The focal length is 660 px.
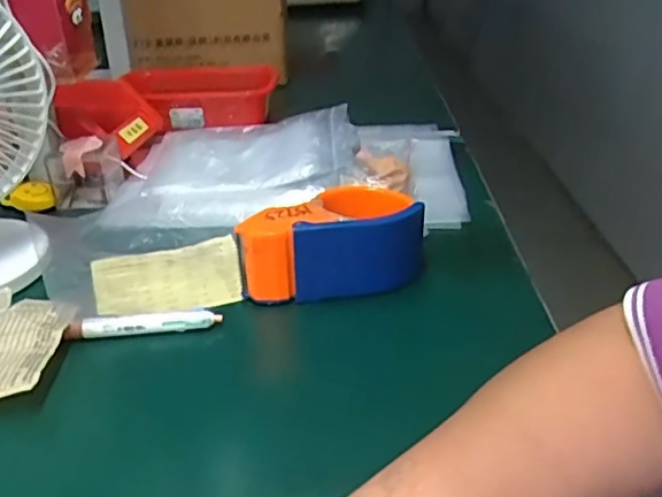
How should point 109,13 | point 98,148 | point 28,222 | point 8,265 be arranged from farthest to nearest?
1. point 109,13
2. point 98,148
3. point 28,222
4. point 8,265

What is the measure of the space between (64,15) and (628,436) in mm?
556

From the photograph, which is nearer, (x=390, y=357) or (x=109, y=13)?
(x=390, y=357)

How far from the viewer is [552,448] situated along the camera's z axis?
0.289m

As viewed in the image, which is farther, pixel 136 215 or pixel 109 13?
pixel 109 13

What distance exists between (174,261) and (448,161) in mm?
314

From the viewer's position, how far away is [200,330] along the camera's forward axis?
0.459m

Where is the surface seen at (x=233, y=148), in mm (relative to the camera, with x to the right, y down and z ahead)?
(-97, -99, 658)

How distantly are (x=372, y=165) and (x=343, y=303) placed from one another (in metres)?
0.196

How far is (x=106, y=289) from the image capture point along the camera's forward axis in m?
0.508

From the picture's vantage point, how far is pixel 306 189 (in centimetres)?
60.0

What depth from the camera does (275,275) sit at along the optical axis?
1.546 feet

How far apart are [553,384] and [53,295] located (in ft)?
1.168

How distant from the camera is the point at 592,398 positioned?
0.299 m

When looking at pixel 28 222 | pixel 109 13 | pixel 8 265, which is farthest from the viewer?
pixel 109 13

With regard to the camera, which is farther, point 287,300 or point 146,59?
point 146,59

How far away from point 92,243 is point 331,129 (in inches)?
9.76

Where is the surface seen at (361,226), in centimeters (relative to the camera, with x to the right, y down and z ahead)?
(2.1, -1.6, 46.6)

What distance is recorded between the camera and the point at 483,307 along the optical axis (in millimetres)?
512

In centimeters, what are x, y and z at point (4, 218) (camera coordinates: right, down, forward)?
(-29.1, -2.7, 58.7)

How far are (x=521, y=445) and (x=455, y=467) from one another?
0.106 feet

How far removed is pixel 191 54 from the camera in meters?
0.981

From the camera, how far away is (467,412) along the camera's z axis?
12.30 inches
